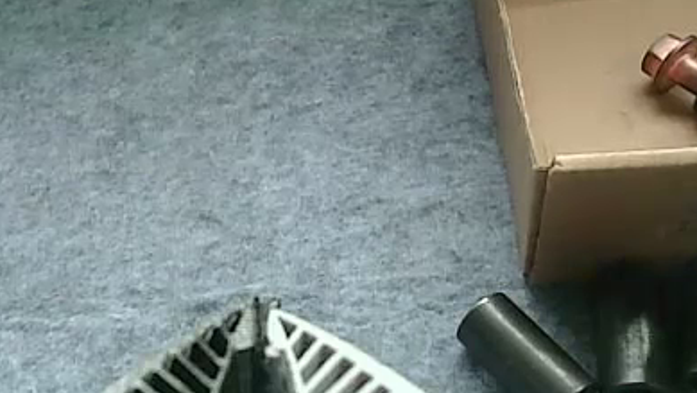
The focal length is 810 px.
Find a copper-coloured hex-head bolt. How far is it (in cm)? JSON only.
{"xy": [671, 61], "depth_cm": 25.6}
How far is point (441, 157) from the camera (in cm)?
26.9
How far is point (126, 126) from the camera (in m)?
0.301
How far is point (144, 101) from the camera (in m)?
0.308
